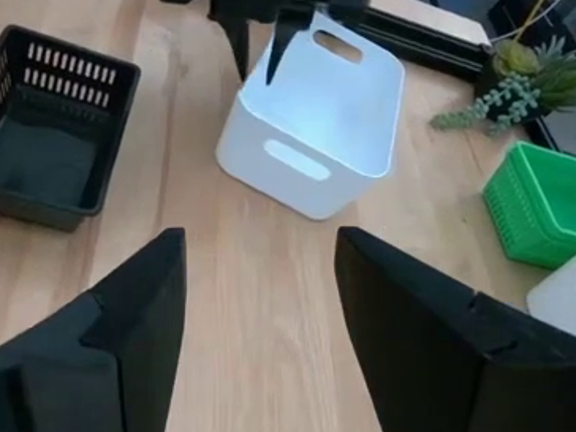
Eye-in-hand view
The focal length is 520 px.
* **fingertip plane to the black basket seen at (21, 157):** 27.7cm
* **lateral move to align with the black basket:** 16.1cm left
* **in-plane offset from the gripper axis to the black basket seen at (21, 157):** 16.1cm left; 8.3cm down
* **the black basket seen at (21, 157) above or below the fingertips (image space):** above
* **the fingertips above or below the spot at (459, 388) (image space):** above
